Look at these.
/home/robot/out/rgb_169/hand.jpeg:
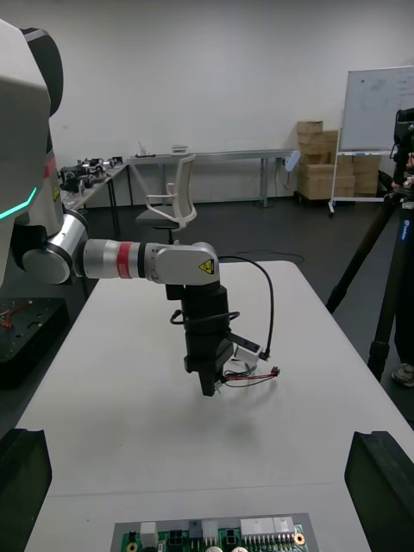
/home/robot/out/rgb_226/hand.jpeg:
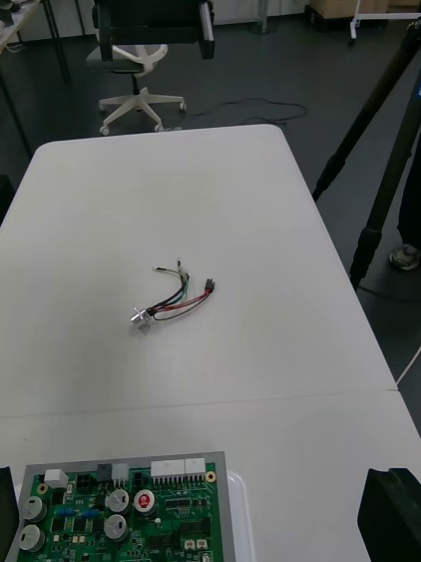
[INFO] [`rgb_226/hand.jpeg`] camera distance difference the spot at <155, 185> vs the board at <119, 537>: 68 cm.
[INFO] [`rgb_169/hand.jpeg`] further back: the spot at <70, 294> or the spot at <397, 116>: The spot at <70, 294>.
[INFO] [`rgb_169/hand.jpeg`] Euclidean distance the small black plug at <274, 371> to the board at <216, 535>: 43 cm.
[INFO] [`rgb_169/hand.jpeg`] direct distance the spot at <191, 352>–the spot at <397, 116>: 99 cm.
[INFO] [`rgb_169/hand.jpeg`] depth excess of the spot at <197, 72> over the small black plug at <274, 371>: 388 cm.
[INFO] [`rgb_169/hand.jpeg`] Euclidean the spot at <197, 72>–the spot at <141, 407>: 498 cm.
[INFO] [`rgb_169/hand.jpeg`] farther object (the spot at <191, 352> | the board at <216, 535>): The spot at <191, 352>.
